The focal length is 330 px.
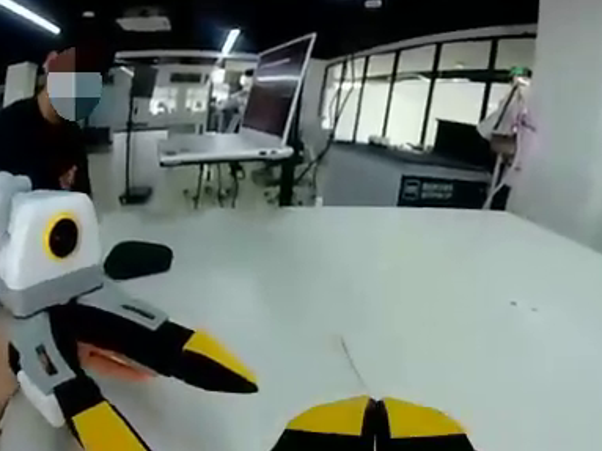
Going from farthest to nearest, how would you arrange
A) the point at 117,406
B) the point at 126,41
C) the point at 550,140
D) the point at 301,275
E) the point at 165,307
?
the point at 126,41, the point at 550,140, the point at 301,275, the point at 165,307, the point at 117,406

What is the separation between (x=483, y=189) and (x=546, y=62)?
4.411 ft

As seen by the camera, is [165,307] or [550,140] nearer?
[165,307]

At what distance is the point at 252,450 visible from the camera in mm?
191

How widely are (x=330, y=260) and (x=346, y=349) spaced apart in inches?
8.45

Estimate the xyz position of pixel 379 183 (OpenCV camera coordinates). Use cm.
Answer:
(58.9, -32.6, 247.1)

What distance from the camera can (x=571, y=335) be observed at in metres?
0.322

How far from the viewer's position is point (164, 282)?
0.401m

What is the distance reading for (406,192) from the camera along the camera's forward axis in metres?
2.294

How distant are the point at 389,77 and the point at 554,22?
119.77 inches

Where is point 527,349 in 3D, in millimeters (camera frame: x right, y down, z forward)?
(256, 144, 300)

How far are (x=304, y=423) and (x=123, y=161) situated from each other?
404.0cm

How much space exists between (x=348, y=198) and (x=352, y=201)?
7.7 cm

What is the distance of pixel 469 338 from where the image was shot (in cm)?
32.6

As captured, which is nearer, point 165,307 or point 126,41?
point 165,307

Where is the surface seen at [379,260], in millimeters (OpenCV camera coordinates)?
(126, 56, 527)

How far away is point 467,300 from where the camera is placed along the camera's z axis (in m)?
0.411

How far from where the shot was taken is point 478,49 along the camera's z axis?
131.89 inches

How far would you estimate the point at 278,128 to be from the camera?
26.35 inches

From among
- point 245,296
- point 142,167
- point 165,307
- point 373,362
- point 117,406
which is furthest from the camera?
point 142,167

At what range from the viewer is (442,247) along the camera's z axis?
61.3cm

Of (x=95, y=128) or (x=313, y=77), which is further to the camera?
(x=313, y=77)

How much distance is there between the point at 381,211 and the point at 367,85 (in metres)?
5.005
